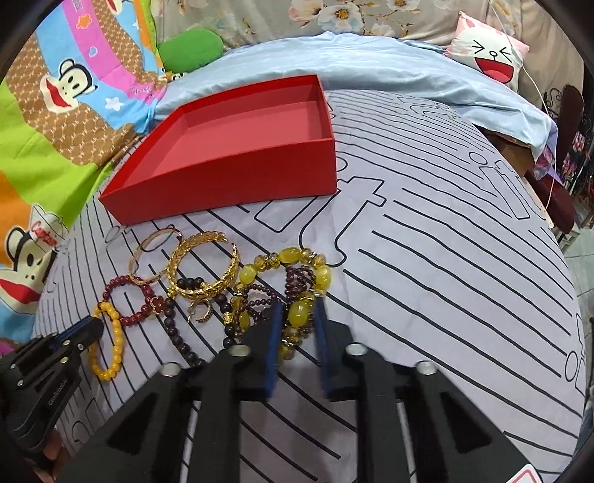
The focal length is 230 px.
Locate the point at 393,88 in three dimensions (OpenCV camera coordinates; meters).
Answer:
(0.207, -0.349, 0.377)

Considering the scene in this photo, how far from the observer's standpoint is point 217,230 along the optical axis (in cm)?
18.2

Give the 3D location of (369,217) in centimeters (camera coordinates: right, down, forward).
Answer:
(5.3, -2.5, 16.6)

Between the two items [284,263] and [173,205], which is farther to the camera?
[173,205]

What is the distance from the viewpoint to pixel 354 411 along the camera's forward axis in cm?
9.7

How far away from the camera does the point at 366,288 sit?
136 millimetres

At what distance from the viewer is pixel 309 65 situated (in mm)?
390

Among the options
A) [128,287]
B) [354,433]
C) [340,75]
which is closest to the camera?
[354,433]

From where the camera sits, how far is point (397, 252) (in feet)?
0.477

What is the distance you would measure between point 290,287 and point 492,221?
0.578 feet

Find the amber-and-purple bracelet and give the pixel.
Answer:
(297,275)

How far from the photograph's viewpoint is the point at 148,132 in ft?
1.504

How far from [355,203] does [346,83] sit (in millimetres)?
383

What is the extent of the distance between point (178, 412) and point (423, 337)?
0.411 ft

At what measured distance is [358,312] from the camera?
0.422 feet

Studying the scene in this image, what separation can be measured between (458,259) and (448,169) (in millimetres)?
108

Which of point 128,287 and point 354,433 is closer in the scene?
point 354,433

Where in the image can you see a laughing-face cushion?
(490,59)

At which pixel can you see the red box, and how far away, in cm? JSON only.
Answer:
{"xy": [230, 182], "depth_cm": 16.9}

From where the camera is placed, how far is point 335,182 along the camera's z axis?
0.171 m
